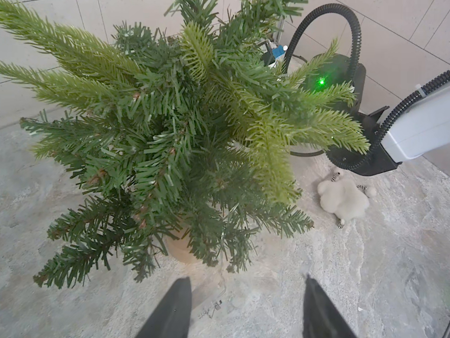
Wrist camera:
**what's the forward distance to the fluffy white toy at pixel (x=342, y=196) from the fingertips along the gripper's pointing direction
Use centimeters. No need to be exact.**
33

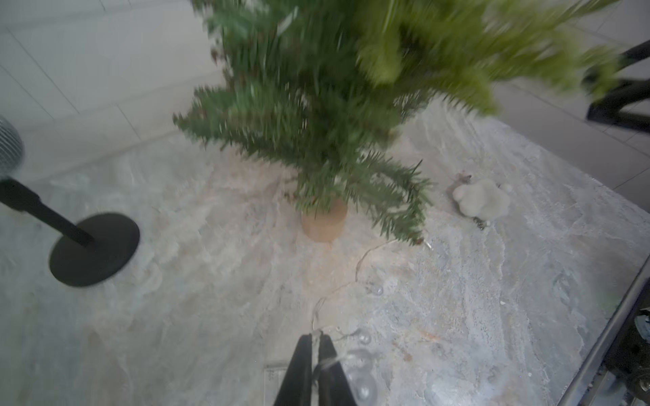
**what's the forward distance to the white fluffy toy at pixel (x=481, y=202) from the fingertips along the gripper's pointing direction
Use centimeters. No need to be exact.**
31

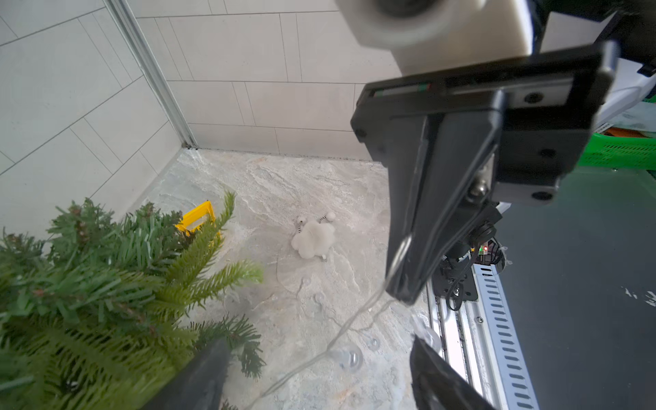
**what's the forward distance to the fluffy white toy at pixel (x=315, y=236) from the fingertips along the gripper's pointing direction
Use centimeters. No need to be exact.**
36

